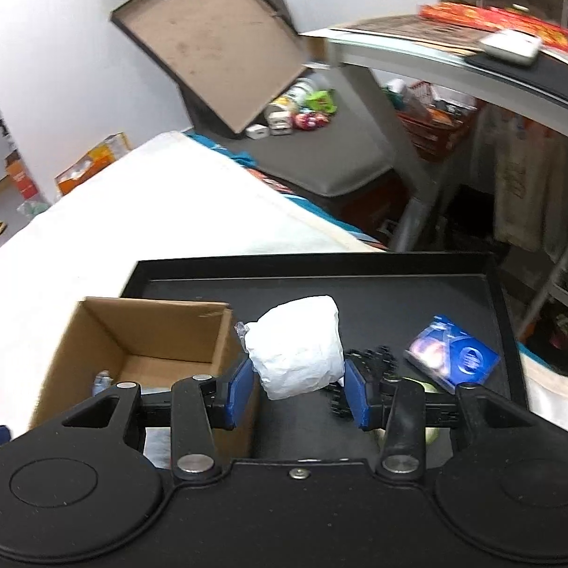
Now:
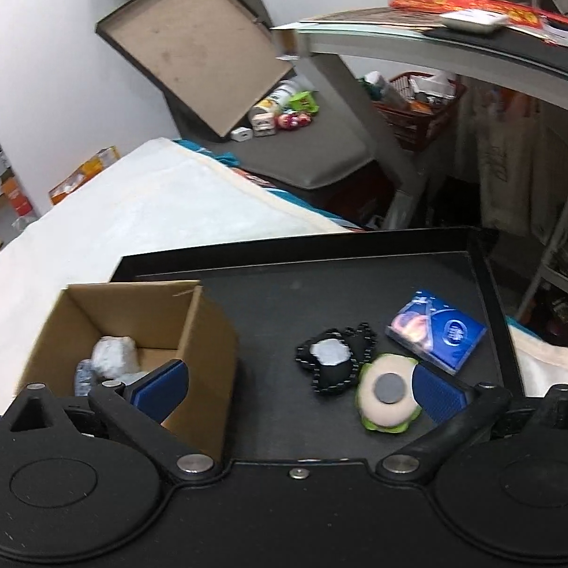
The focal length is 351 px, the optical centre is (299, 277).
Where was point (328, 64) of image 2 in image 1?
[356, 74]
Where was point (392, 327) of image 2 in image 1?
[410, 351]
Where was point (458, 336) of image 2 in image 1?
[473, 364]
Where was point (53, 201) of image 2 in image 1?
[60, 189]
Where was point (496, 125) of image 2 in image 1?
[516, 141]
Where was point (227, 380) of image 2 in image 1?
[250, 400]
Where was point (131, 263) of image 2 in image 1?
[147, 268]
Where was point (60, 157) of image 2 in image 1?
[68, 143]
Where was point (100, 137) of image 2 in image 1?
[109, 125]
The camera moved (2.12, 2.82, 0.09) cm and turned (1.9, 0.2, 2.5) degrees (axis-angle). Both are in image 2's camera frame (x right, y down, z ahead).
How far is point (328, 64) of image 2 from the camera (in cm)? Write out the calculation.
Same point in image 1: (356, 74)
Lens distortion: too large to triangulate
Depth by eye ≈ 35.8 cm
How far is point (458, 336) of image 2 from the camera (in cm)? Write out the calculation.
Same point in image 1: (473, 364)
Lens distortion: too large to triangulate
Depth by eye ≈ 26.5 cm
